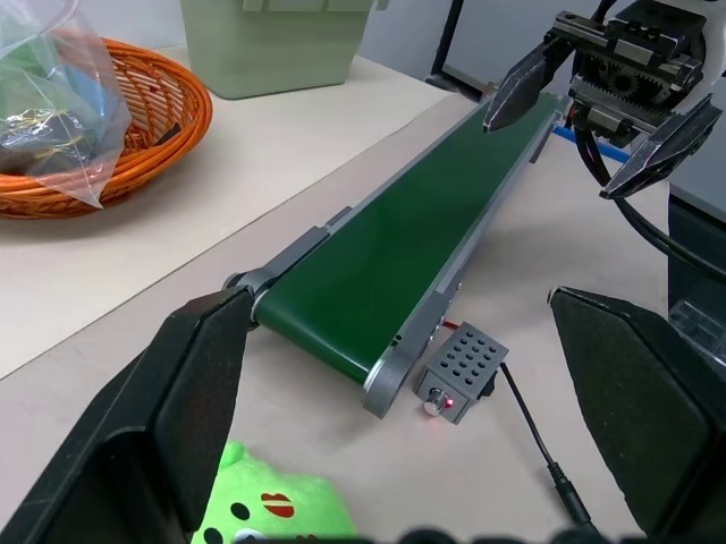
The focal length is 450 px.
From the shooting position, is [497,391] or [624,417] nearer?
[624,417]

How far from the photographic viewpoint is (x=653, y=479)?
69 mm

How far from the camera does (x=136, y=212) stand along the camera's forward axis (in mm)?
370

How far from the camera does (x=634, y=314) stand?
0.257ft

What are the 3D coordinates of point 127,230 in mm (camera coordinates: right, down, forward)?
(-187, -34, 353)

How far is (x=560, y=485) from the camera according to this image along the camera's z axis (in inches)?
10.48

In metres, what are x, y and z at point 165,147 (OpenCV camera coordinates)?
(-0.167, -0.106, 0.373)

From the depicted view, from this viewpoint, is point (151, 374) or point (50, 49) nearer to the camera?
point (151, 374)

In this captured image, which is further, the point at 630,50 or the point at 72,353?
the point at 72,353

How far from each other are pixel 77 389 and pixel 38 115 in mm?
223

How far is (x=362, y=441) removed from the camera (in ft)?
0.88

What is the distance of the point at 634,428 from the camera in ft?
0.24

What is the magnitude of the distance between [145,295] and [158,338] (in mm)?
274

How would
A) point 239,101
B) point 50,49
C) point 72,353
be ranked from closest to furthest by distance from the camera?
point 72,353 → point 50,49 → point 239,101

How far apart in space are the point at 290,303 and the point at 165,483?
7.62 inches

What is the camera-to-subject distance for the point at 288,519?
0.18 metres

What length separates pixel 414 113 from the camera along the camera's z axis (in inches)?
26.87

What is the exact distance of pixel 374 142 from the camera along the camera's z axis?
57.0cm

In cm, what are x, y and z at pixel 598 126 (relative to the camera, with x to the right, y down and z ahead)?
(12.7, -8.0, 24.1)

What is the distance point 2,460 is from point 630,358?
0.28m

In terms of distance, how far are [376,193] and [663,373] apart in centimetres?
31.7

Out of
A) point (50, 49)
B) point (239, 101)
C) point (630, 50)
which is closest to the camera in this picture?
point (630, 50)
